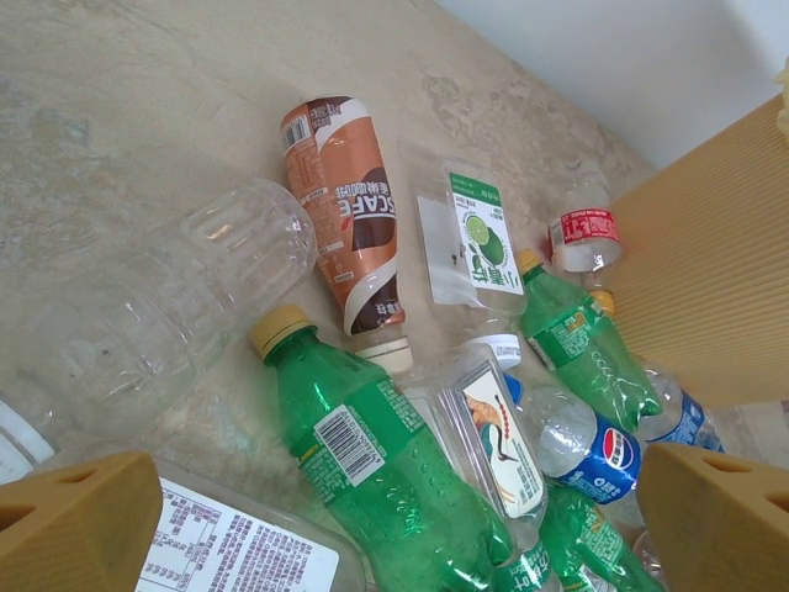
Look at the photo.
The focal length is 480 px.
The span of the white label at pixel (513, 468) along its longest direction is 0.075 m.
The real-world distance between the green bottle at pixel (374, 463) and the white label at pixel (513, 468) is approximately 0.089 m.
